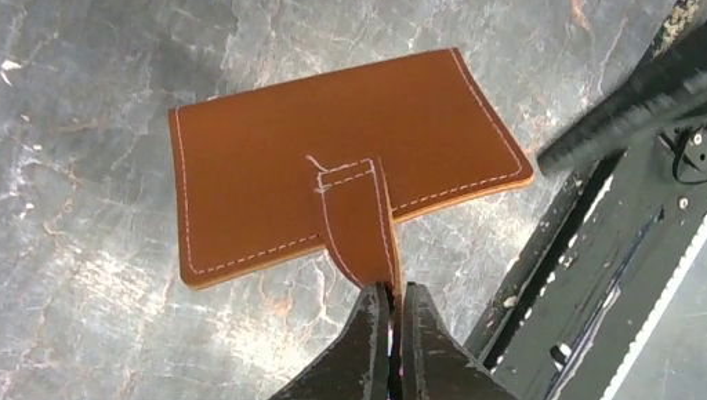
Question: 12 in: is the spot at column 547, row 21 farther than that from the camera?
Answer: yes

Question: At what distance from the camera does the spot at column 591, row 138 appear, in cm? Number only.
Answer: 11.9

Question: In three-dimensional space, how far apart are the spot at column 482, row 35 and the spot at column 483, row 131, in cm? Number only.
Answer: 24.3

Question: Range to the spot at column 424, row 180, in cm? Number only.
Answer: 17.4

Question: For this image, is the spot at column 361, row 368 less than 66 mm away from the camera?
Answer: no

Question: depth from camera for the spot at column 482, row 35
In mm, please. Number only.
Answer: 404

